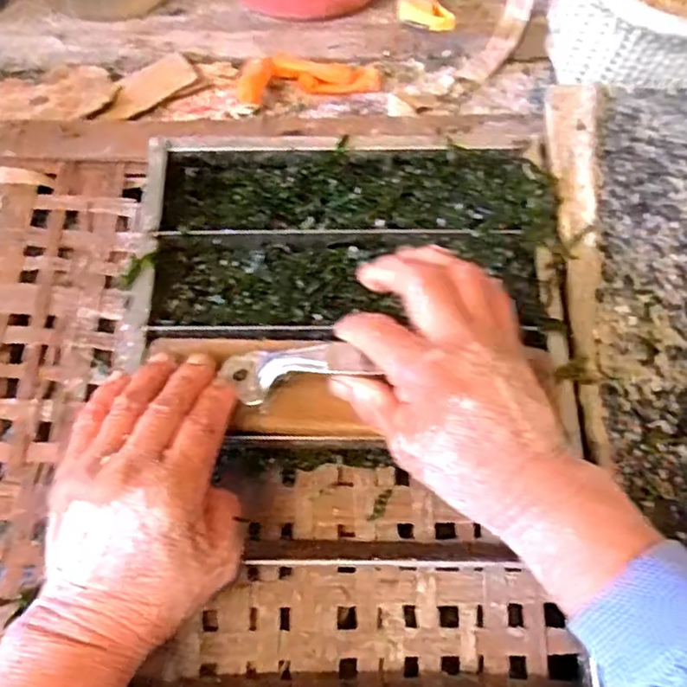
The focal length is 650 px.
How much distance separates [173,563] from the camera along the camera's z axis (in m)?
0.278

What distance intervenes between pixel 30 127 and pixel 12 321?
0.478 ft

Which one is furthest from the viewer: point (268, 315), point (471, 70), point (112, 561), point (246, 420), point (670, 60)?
point (471, 70)

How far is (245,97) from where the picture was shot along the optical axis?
48.9cm

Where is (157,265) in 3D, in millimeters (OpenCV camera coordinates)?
(-111, -47, 387)

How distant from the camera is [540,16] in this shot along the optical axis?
1.730 feet

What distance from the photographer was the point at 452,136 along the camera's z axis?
0.422m

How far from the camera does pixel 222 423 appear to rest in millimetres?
313

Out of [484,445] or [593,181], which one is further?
[593,181]

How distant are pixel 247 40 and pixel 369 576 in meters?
0.428

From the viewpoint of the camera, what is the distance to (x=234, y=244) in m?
0.404

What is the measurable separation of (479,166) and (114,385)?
0.855ft

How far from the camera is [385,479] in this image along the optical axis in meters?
0.362

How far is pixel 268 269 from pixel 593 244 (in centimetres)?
19.3

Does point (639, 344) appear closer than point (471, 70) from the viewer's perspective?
Yes

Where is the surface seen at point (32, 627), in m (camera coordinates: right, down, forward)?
(-0.129, 0.118, 0.269)

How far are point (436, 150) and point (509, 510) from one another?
0.242 metres

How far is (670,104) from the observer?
16.53 inches

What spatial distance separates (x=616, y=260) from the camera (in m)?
0.375

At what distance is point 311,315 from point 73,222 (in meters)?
0.176

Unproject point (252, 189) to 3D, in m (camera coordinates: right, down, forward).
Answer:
(-0.060, -0.101, 0.426)

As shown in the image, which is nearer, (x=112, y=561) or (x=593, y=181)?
(x=112, y=561)

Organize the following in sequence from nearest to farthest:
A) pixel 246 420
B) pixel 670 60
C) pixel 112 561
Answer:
pixel 112 561, pixel 246 420, pixel 670 60
